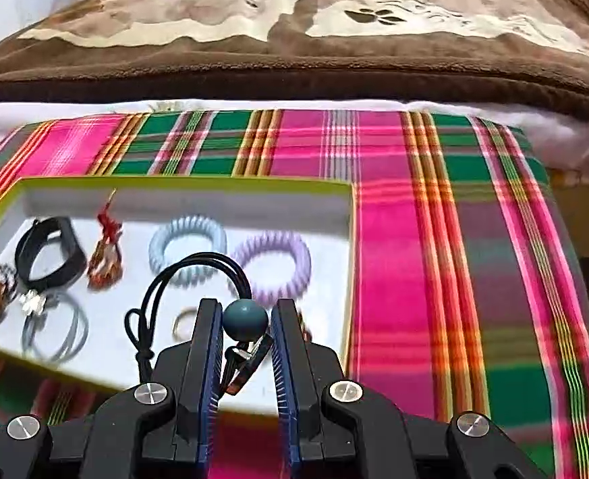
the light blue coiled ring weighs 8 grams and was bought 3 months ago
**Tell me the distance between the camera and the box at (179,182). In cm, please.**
27.8

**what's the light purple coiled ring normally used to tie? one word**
hair

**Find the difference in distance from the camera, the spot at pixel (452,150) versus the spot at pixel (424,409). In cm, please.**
13.3

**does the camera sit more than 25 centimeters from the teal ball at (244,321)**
no

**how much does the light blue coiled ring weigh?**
8 grams

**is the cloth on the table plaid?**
yes, the cloth has a colorful plaid pattern.

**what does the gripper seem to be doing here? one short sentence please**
it's picking up or putting down a black cord hair tie at the white box.

